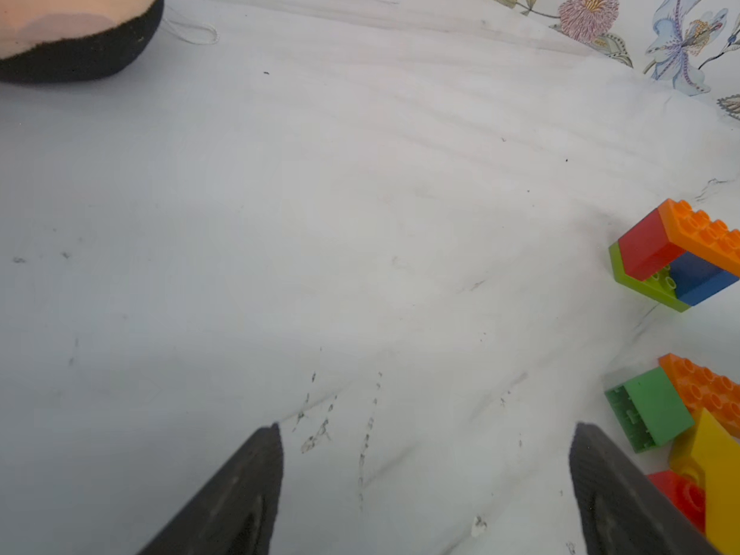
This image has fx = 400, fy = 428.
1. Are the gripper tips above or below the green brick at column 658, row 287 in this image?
below
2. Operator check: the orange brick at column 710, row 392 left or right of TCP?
right
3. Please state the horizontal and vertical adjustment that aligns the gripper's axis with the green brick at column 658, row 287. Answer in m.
0.166 m right, then 0.082 m down
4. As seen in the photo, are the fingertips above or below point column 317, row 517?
above
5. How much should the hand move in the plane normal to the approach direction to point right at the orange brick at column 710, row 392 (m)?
0.175 m right, then 0.112 m down
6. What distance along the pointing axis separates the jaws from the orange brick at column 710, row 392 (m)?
0.115 m
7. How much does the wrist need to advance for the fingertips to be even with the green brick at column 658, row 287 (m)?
0.177 m
